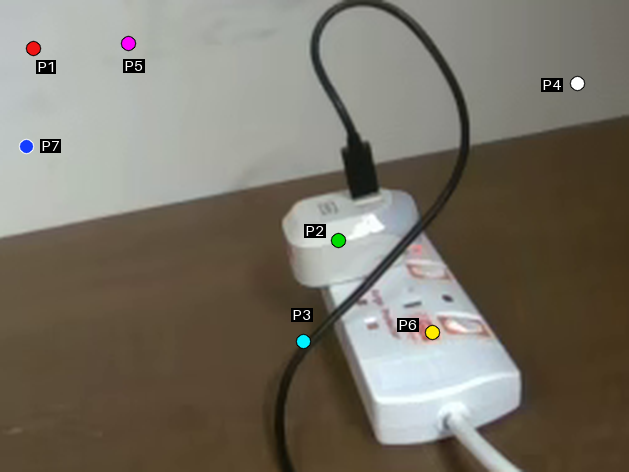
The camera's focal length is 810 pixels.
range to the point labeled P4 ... 641 millimetres.
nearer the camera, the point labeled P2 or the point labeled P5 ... The point labeled P2.
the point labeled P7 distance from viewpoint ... 577 millimetres.
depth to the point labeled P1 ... 551 millimetres.
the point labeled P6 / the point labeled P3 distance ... 70 millimetres.
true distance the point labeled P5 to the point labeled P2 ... 239 millimetres.
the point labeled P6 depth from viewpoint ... 384 millimetres.
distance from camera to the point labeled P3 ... 420 millimetres.
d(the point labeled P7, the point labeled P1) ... 71 millimetres.
